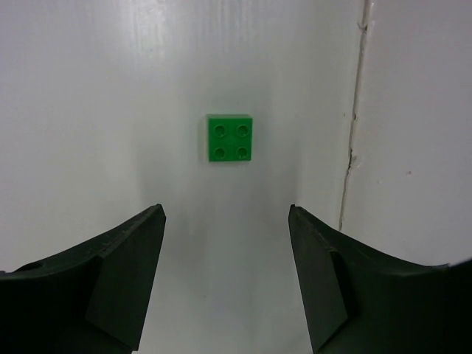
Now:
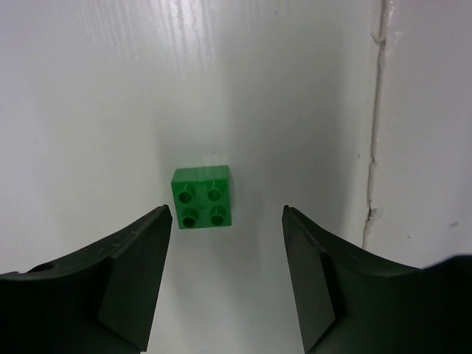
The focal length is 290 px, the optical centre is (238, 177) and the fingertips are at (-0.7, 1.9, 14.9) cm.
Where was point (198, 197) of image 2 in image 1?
[229, 131]
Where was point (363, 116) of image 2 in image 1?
[349, 82]
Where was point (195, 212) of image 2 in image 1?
[225, 144]
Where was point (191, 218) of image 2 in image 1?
[222, 149]
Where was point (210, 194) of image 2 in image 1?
[239, 129]
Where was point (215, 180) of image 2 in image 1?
[243, 119]
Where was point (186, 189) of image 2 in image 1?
[220, 124]
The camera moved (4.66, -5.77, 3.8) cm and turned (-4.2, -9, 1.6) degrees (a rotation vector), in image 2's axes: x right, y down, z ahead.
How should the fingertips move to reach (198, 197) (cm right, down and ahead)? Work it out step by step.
Match in image 1: (229, 131)
Lens distortion: small
Without the rotation = (229, 131) rotated by (4.2, 9, -1.6) degrees = (273, 108)
Disparity in y = 108 - 197 = -89 px
Pixels from centre = 108 - 177 = -69 px
Depth = (focal length * move down - pixels from centre * move ahead) / disparity = (290 * (-5.77) - (-69) * 3.8) / (-89) = (-1673.3 - (-262.2)) / (-89) = -1411.1 / (-89) = 15.9 cm
Right of the camera = (x - centre x) * depth / focal length = (198 - 238) * 15.9 / 290 = -2.2 cm
Down from the camera = (y - centre y) * depth / focal length = (197 - 177) * 15.9 / 290 = 1.1 cm
Offset = (right, down, depth) - fingertips = (-2.2, 1.1, 15.9) - (-0.7, 1.9, 14.9) = (-1.5, -0.8, 1.0) cm
Between the fingers? maybe
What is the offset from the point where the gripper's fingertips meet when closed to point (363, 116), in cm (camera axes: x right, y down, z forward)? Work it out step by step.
Match in image 1: (349, 82)
Lens distortion: small
Without the rotation = (349, 82) rotated by (4.2, 9, -1.6) degrees = (406, 45)
Disparity in y = 45 - 116 = -71 px
Pixels from centre = 45 - 177 = -132 px
Depth = (focal length * move down - pixels from centre * move ahead) / disparity = (290 * (-5.77) - (-132) * 3.8) / (-71) = (-1673.3 - (-501.6)) / (-71) = -1171.7 / (-71) = 16.5 cm
Right of the camera = (x - centre x) * depth / focal length = (363 - 238) * 16.5 / 290 = 7.1 cm
Down from the camera = (y - centre y) * depth / focal length = (116 - 177) * 16.5 / 290 = -3.5 cm
Offset = (right, down, depth) - fingertips = (7.1, -3.5, 16.5) - (-0.7, 1.9, 14.9) = (7.8, -5.4, 1.6) cm
Between the fingers? no
